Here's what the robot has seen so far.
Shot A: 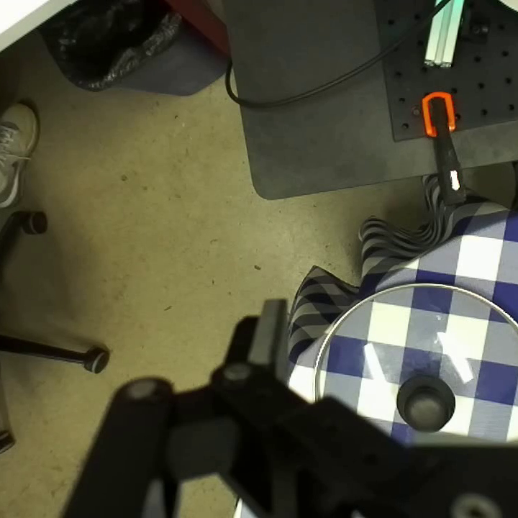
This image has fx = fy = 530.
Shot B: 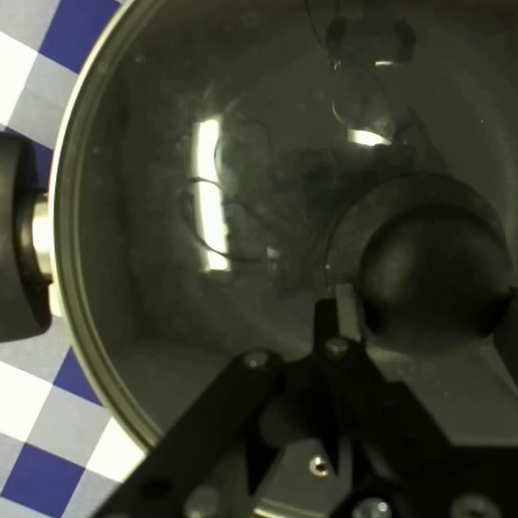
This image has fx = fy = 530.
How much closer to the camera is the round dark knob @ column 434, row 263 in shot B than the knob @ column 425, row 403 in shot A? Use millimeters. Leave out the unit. 379
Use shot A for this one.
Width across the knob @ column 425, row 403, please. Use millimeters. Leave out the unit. 62
